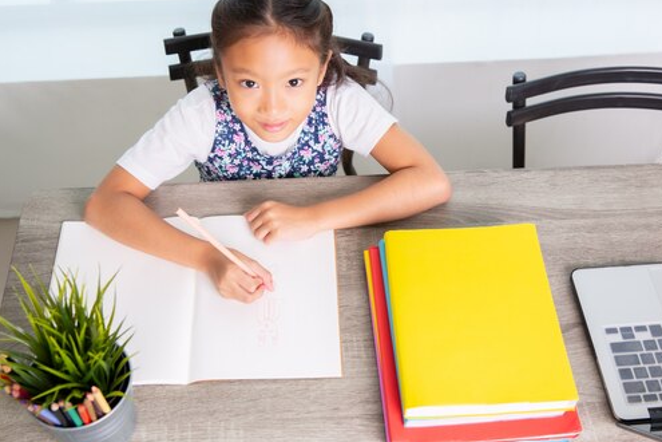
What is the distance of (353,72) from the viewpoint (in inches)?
46.8

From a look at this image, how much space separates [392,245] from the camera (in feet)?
2.98

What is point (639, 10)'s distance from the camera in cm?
156

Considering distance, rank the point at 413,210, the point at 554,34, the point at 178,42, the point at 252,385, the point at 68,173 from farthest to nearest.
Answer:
the point at 68,173 → the point at 554,34 → the point at 178,42 → the point at 413,210 → the point at 252,385

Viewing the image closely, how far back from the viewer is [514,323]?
84 centimetres

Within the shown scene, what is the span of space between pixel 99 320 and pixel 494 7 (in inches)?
46.4

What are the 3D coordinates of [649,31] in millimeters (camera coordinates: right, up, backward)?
(734, 436, -1584)

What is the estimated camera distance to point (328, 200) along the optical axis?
1.01 m

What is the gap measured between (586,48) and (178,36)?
943 millimetres

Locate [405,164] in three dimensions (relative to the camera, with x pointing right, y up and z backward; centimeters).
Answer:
(11, 9, -106)

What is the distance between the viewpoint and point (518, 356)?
0.81 m

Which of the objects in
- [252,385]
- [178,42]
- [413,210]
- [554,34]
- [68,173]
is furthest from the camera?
[68,173]

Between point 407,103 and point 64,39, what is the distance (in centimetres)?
83

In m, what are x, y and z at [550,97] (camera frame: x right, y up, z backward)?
(0.55, 0.31, -1.73)

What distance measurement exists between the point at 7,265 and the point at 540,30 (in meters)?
1.49

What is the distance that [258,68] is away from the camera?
944 millimetres

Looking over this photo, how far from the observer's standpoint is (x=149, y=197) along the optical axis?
1029mm

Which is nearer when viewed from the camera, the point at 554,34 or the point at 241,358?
the point at 241,358

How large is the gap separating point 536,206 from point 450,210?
126mm

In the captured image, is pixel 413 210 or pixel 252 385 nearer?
pixel 252 385

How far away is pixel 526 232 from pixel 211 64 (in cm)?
58

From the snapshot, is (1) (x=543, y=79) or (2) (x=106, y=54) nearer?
(1) (x=543, y=79)

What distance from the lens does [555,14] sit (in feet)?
5.14
